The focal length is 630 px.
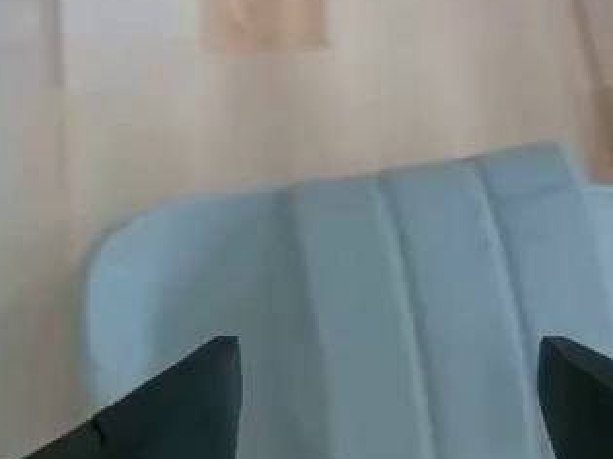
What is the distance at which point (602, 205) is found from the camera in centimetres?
19.6

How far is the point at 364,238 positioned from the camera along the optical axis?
0.498ft

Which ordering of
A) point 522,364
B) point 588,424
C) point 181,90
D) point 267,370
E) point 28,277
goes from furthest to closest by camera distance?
1. point 181,90
2. point 28,277
3. point 267,370
4. point 522,364
5. point 588,424

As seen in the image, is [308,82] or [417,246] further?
[308,82]

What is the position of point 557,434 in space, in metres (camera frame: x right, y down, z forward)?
(0.040, 0.032, 0.097)

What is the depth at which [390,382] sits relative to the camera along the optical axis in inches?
5.59

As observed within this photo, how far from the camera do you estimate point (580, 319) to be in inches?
5.59

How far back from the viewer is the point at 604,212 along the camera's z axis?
195 millimetres

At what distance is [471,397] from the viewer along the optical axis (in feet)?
0.46

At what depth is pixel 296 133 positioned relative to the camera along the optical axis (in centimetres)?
21.3

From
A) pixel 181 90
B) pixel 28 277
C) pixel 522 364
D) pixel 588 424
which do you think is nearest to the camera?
pixel 588 424

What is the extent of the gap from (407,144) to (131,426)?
16.5 cm

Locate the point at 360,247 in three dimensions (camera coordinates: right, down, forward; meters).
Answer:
(0.013, 0.004, 0.151)

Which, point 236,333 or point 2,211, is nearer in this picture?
point 236,333

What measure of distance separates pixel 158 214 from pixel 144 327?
1.20 inches

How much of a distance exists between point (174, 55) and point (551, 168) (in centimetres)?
12.7

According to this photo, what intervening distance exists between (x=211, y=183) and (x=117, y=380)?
70 mm

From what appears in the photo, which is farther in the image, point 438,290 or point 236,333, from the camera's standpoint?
point 236,333

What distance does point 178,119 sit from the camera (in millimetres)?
208

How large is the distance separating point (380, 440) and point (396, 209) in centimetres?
5.4

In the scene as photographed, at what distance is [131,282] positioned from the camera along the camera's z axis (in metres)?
0.17

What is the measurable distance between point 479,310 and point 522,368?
1.6 centimetres

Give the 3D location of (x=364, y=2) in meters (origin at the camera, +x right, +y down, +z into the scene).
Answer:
(0.021, -0.081, 0.230)
